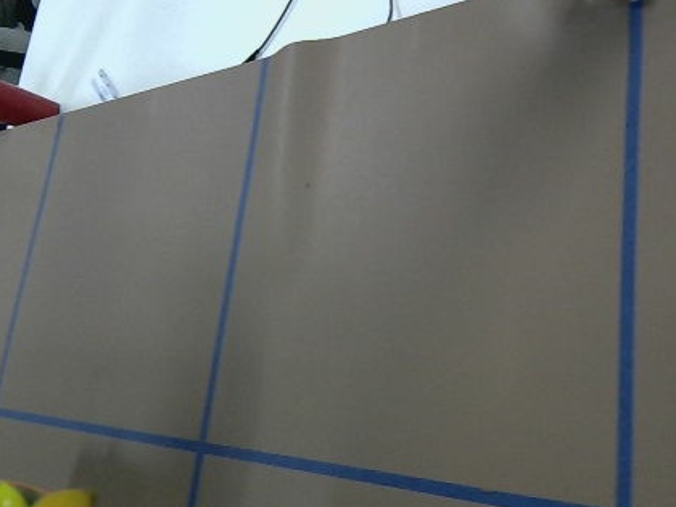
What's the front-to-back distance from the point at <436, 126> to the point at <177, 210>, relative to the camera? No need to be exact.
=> The gap is 209 millimetres.
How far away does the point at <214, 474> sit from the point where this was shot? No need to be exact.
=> Close to 699 millimetres.
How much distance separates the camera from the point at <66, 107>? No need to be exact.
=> The camera is 1271 millimetres from the point at <66, 107>.
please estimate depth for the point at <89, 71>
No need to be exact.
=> It's roughly 1252 millimetres from the lens.
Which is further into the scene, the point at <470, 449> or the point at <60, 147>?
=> The point at <60, 147>, by depth.
